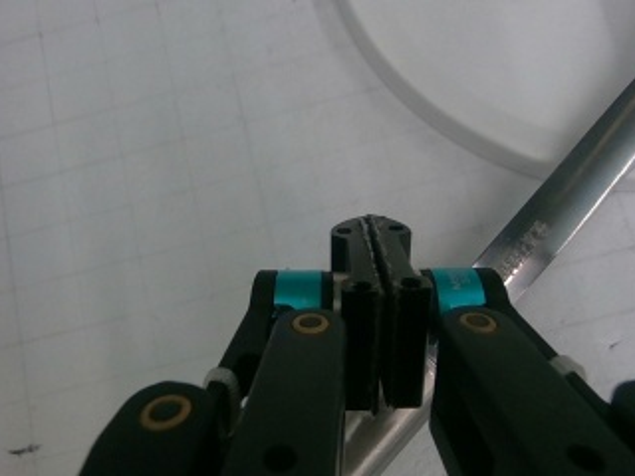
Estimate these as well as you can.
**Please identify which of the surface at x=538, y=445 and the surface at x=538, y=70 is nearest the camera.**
The surface at x=538, y=445

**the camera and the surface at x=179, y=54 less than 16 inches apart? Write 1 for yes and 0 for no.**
1

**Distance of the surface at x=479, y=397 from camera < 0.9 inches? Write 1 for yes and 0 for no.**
0

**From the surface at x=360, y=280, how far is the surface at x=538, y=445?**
About 1.5 inches

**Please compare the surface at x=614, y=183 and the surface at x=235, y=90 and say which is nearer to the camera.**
The surface at x=614, y=183

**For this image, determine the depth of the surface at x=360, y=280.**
About 3.0 inches

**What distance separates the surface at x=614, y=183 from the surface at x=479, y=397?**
About 4.4 inches

